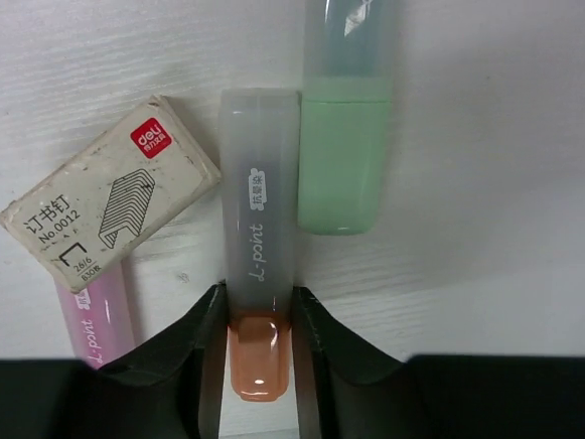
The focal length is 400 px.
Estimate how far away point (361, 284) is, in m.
0.15
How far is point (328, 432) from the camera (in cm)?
6.8
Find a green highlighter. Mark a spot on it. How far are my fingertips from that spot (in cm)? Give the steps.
Where the fingertips would meet: at (259, 295), depth ≈ 14.9 cm
Green highlighter: at (346, 108), depth ≈ 10.4 cm
Forward = object depth − fingertip depth = 10.4 − 14.9 = -4.5 cm
Right of the fingertips ≈ 2.3 cm
Down from the fingertips ≈ -5.5 cm
Distance = √(forward² + right² + down²) = √((-4.5)² + 2.3² + (-5.5)²) = 7.5 cm
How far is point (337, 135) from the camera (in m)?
0.11
